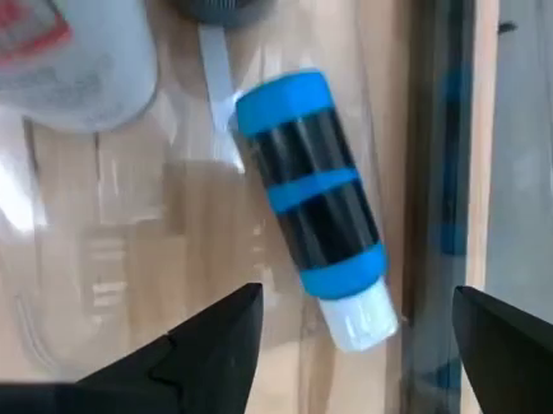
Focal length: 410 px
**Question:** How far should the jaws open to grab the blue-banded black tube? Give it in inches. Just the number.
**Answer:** 1.3

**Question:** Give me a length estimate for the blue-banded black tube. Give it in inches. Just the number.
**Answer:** 4.0

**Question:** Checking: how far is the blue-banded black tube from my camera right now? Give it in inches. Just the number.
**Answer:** 5.5

